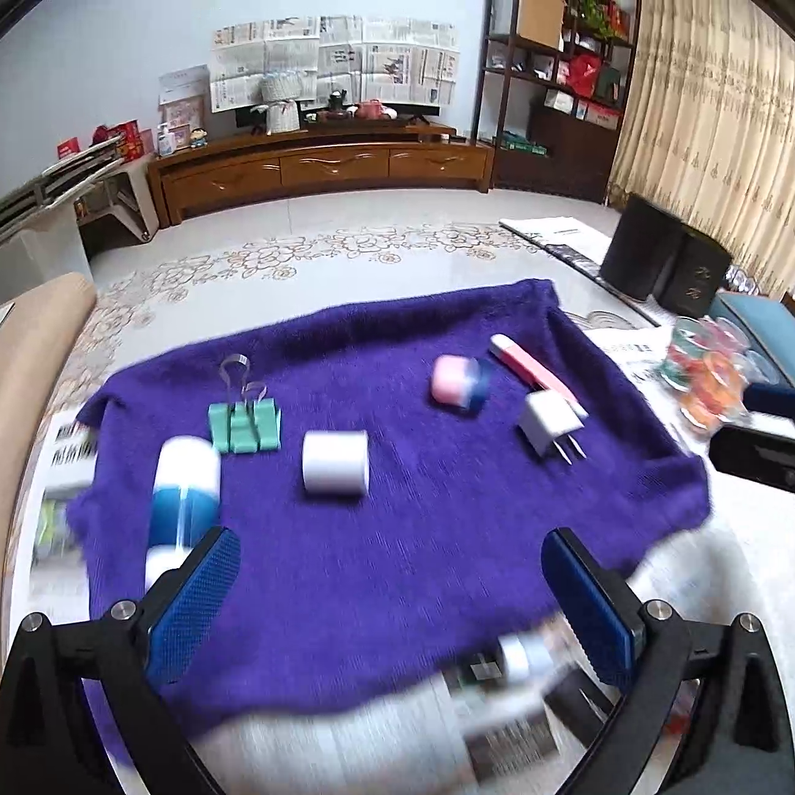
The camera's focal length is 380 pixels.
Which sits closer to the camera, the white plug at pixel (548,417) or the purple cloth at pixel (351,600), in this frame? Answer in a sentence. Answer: From the camera's viewpoint, the closer of the white plug at pixel (548,417) and the purple cloth at pixel (351,600) is the purple cloth.
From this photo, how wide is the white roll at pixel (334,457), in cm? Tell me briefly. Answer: The white roll at pixel (334,457) measures 3 cm across.
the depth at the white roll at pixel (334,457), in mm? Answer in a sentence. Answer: The distance between the lens and the white roll at pixel (334,457) is 175 mm.
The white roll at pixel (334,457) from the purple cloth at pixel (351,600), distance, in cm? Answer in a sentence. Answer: distance from the white roll at pixel (334,457) to the purple cloth at pixel (351,600) is roughly 7 cm
